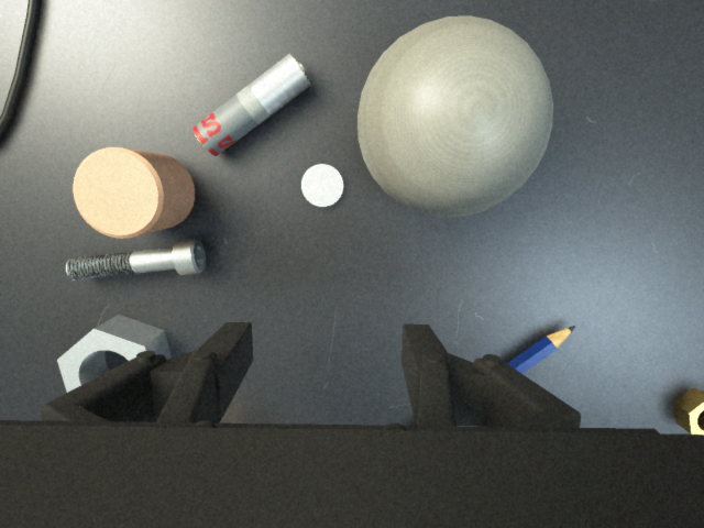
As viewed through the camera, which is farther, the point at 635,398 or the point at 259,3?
the point at 635,398

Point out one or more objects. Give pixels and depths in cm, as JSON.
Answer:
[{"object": "nut", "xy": [110, 338], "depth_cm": 18.5}, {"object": "bolt", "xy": [141, 262], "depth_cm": 18.7}, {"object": "ball", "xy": [454, 117], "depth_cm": 12.4}, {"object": "battery", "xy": [252, 106], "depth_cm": 17.3}, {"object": "coin", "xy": [322, 185], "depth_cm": 19.1}, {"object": "cylinder", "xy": [132, 191], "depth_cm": 15.8}]

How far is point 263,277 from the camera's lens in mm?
201

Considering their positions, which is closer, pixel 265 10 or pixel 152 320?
pixel 265 10

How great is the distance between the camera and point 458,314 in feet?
0.670

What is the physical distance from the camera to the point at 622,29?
181 mm

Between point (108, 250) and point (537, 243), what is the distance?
0.195 metres

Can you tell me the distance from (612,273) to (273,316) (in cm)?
15.7

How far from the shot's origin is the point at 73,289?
7.95 inches

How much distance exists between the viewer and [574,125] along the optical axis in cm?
18.8

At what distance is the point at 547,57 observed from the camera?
0.183m

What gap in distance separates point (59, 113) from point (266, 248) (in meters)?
0.104

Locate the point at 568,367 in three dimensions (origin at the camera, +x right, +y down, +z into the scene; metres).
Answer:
(0.104, 0.050, 0.209)

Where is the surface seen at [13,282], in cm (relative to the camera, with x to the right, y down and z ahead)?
(-15.6, 0.8, 20.1)

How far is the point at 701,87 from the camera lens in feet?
0.608

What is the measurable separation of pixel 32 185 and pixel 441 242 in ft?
0.602

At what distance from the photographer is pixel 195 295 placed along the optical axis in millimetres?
202
